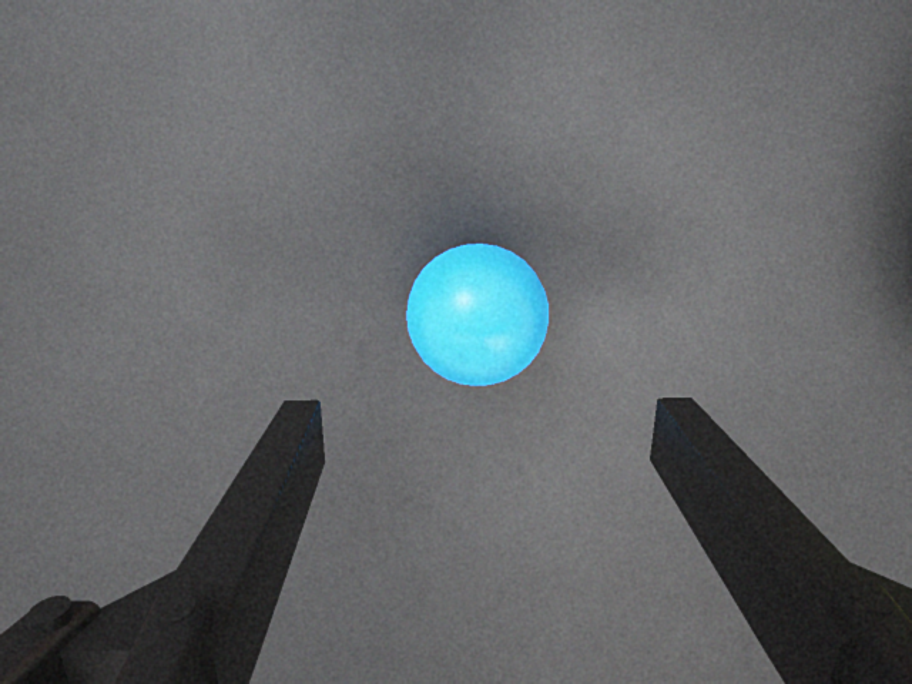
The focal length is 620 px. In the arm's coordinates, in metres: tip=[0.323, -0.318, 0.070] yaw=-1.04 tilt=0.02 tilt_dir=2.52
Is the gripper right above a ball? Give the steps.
Ball: pixel (478, 314)
Going straight down, the gripper lands at: (480, 354)
Error right in the picture ~ 0.000 m
Error up in the picture ~ 0.013 m
Picture right, in the arm's axes = (cos(yaw), sin(yaw)) = (cos(-1.04), sin(-1.04)) = (0.506, -0.862)
Picture up, in the arm's axes = (-sin(yaw), cos(yaw)) = (0.862, 0.506)
Move = error right * picture right + error up * picture up = 0.000 * (0.506, -0.862) + 0.013 * (0.862, 0.506) = (0.011, 0.007) m
New position = tip + move = (0.323, -0.318) + (0.011, 0.007) = (0.334, -0.311) m
Distance to move = sqrt(0.011**2 + 0.007**2) = 0.013 m
Lined up (within 0.02 m)? 0.013 < 0.02, so yes
